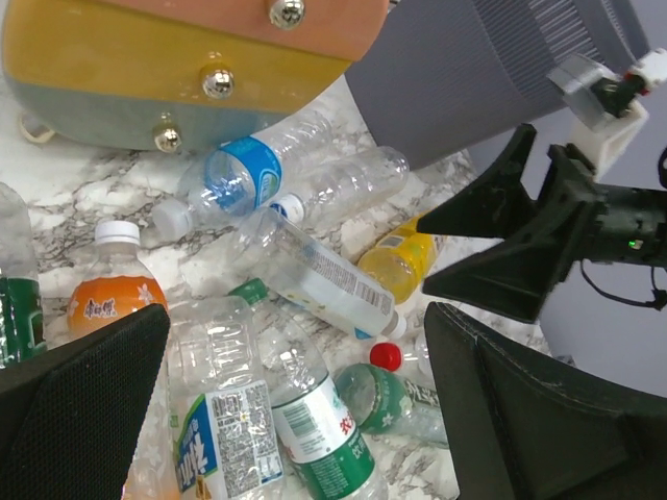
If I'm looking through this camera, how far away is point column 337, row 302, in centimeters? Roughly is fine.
approximately 43 centimeters
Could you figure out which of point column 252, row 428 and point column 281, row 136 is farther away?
point column 281, row 136
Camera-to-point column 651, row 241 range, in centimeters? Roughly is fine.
approximately 32 centimeters
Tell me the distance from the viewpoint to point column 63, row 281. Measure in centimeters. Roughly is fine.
approximately 32 centimeters
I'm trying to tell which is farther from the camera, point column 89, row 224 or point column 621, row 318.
point column 621, row 318
